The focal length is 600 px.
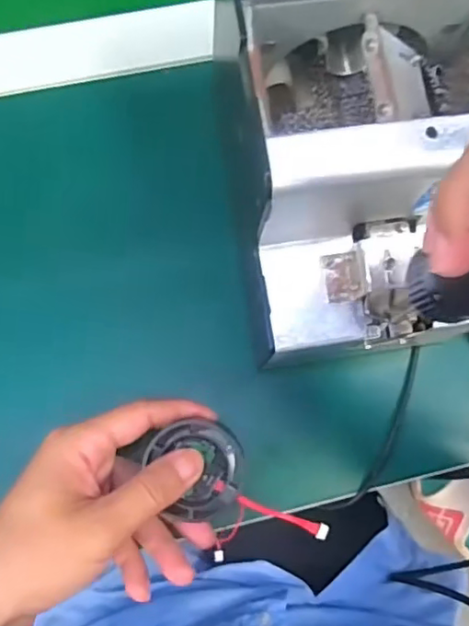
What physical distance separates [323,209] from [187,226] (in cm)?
15.3

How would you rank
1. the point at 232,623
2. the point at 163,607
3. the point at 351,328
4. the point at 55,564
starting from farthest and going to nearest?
the point at 163,607 → the point at 232,623 → the point at 351,328 → the point at 55,564

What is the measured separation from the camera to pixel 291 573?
0.426m

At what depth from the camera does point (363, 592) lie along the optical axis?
0.421 m

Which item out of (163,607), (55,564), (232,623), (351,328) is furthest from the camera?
(163,607)

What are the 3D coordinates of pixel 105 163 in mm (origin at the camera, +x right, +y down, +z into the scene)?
(-88, -101, 420)

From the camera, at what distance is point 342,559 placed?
43.3 centimetres

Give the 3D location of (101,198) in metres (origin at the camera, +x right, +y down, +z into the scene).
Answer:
(-0.091, -0.078, 0.422)

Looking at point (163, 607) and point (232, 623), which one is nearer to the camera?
point (232, 623)

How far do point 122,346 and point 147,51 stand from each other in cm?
20.1

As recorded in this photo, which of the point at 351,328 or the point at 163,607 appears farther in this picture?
the point at 163,607

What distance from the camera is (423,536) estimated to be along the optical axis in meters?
1.044

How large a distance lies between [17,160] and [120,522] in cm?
25.6

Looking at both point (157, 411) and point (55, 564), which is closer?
point (55, 564)

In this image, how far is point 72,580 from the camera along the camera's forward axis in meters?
0.268

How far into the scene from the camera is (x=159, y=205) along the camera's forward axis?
1.419 feet

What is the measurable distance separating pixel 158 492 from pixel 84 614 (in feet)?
0.723

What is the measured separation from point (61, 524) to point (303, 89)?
0.886 feet

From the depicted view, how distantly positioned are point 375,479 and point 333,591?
116mm

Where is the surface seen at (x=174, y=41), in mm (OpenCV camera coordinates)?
(-40, -179, 419)

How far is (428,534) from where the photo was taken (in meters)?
1.035

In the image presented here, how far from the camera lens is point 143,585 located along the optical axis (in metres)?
0.310

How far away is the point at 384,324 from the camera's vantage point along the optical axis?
308 millimetres
